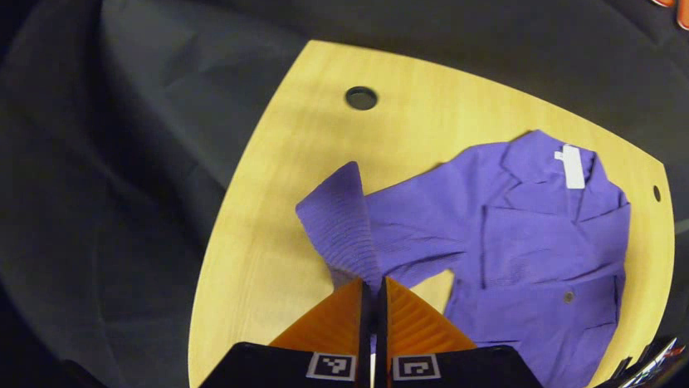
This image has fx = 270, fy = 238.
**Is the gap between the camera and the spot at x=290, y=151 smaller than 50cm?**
yes

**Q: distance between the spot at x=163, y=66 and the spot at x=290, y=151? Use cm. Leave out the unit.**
45.0

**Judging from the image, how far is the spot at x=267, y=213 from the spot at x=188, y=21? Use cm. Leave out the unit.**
47.7

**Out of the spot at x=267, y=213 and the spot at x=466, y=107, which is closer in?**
spot at x=267, y=213

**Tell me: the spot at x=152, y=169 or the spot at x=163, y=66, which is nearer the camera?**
spot at x=163, y=66

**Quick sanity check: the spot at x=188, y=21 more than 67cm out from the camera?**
no

